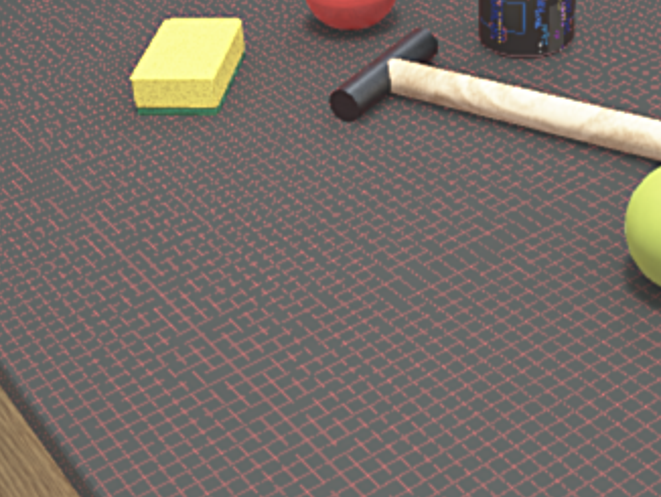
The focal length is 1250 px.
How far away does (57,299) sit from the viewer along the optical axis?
0.77 metres

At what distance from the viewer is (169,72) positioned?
930mm

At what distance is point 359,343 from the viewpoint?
0.71 m

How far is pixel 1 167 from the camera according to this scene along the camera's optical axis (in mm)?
903

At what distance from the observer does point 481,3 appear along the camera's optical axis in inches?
38.03

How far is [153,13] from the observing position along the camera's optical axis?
1099 mm

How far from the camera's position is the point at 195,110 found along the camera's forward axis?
93.7 cm

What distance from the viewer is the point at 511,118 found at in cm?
87.9

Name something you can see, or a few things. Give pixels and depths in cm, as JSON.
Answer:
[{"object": "hammer", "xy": [544, 112], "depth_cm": 86.2}, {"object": "sponge", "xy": [189, 67], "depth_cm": 93.3}]

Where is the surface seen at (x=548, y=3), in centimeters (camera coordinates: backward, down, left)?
(-93.9, -18.4, -16.3)

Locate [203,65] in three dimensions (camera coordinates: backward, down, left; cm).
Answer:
(-93.4, -13.7, 9.5)

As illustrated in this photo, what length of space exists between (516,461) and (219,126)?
0.40 meters
